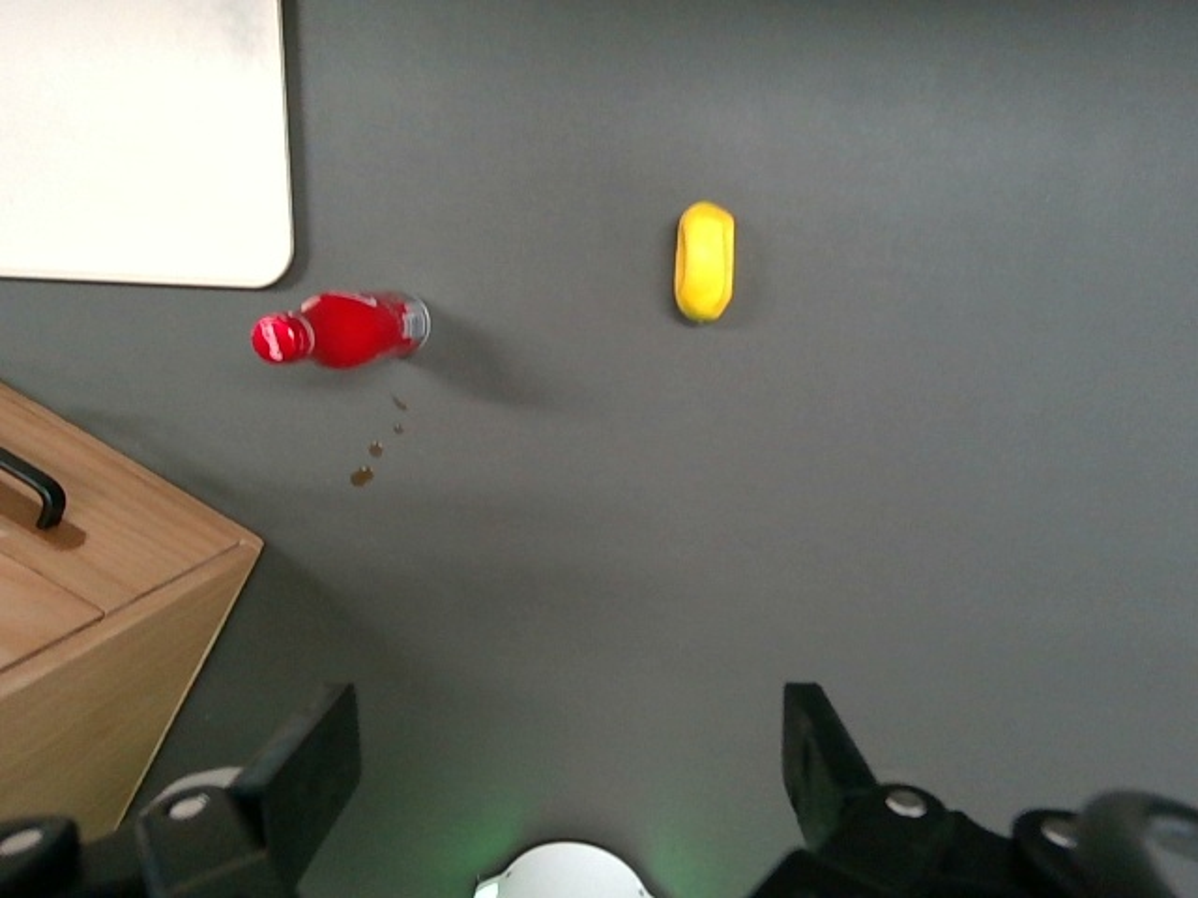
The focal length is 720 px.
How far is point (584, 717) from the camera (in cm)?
64.0
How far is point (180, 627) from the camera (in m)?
0.55
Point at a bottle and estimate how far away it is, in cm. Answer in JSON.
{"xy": [339, 328], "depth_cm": 44.4}
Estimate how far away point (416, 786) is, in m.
0.67
